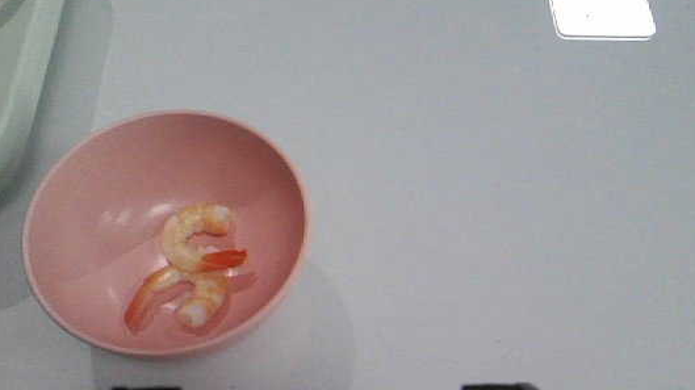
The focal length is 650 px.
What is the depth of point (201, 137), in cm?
34.4
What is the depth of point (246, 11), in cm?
46.0
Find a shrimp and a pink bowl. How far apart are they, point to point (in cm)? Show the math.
Shrimp: at (196, 218), depth ≈ 35.7 cm
Pink bowl: at (99, 209), depth ≈ 34.2 cm
Offset across the image ≈ 4.9 cm
Depth offset = 35.7 - 34.2 = 1.5 cm
Straight-line distance = √(offset across the image² + depth offset²) = √(4.9² + 1.5²) = 5.1 cm
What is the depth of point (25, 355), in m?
0.34
